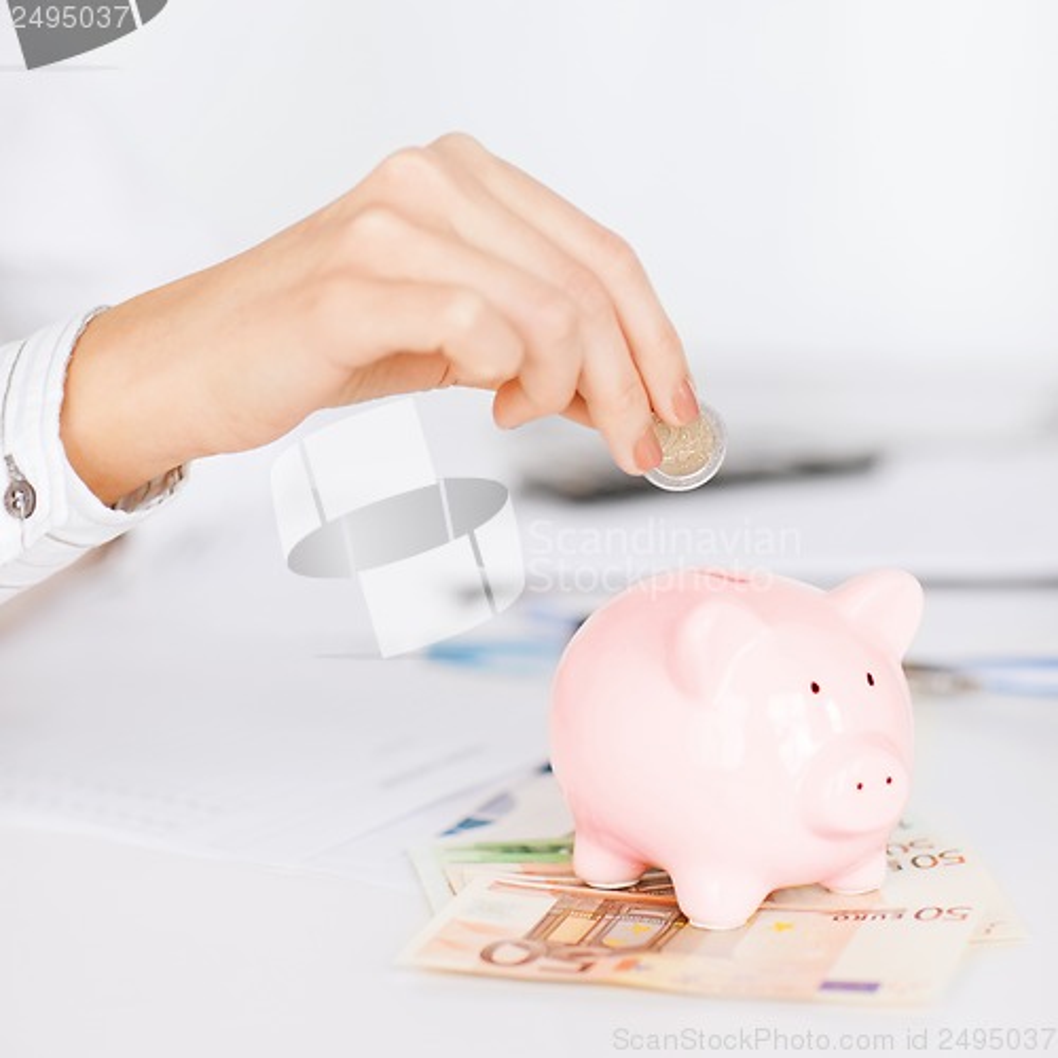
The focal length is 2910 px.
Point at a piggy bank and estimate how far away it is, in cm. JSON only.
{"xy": [737, 735], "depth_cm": 73.2}
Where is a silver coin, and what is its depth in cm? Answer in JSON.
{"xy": [688, 451], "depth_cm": 77.9}
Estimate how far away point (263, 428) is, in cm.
72.1
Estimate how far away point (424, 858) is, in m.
0.81
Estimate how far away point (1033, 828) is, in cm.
81.9
